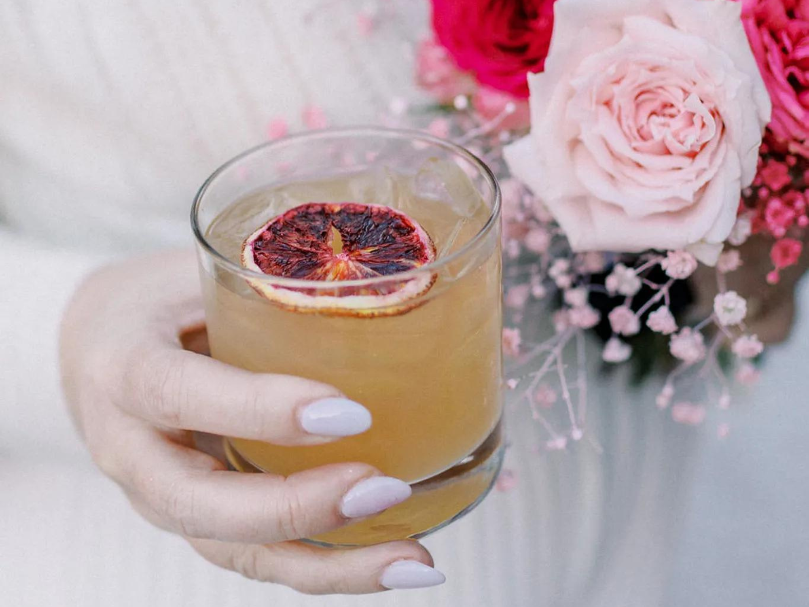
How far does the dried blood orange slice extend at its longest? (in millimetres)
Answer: 50 mm
